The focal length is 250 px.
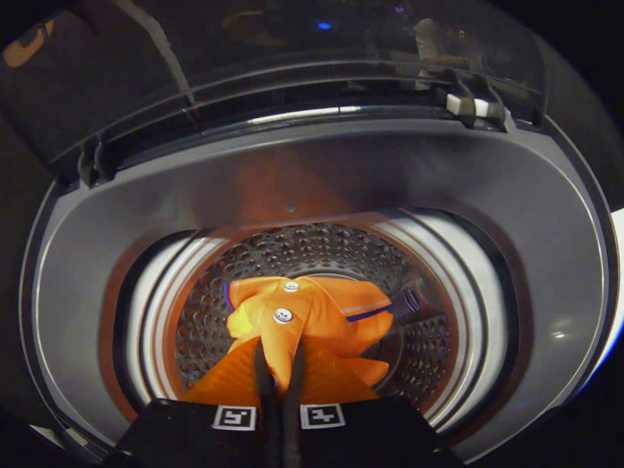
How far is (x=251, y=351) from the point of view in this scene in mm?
118

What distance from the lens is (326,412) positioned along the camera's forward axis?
2.48 inches

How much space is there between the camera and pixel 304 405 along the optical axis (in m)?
0.072

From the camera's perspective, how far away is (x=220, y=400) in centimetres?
7.1

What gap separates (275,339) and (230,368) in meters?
0.035

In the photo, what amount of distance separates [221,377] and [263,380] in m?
0.020

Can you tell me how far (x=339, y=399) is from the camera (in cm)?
7.8

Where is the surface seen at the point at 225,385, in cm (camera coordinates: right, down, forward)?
(-3.6, 7.8, 8.4)

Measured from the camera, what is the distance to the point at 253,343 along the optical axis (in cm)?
12.7

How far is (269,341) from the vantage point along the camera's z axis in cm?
12.5

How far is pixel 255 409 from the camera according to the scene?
6.5 centimetres

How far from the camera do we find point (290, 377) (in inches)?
3.93

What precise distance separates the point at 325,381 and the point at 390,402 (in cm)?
3.6

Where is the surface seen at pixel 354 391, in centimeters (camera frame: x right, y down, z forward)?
(2.1, 7.7, 8.3)

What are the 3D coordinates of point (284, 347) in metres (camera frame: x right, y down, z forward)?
(-0.014, 0.072, 0.122)

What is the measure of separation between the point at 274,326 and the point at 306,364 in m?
0.036
